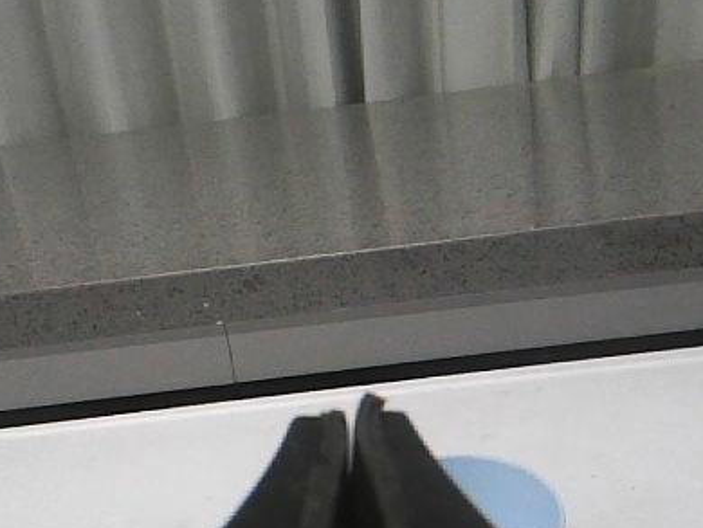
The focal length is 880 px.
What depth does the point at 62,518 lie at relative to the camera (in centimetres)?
49.0

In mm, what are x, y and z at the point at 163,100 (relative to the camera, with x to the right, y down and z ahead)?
(-247, -215, 1162)

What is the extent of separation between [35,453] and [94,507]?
0.292ft

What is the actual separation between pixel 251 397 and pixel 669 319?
0.945 feet

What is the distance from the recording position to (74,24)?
3.621ft

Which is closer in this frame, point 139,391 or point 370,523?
point 370,523

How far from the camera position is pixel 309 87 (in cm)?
115.0

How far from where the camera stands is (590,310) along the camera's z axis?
0.59 meters

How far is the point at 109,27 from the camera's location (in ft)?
3.59

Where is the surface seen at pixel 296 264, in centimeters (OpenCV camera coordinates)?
(-3.5, 0.0, 56.8)

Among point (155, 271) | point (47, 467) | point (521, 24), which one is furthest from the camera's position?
point (521, 24)

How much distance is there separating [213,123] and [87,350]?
586 mm

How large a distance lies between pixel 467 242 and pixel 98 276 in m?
0.24

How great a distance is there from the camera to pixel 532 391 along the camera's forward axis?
1.836 ft

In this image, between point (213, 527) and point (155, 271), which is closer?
point (213, 527)

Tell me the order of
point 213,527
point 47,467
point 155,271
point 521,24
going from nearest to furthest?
point 213,527
point 47,467
point 155,271
point 521,24

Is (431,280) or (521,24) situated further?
(521,24)

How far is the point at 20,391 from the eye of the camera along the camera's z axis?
0.60 metres

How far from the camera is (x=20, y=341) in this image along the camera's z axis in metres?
0.58

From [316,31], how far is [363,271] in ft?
2.05

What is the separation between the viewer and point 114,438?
22.27 inches

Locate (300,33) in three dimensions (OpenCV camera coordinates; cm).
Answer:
(-6.5, -29.4, 112.8)

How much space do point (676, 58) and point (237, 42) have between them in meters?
0.58
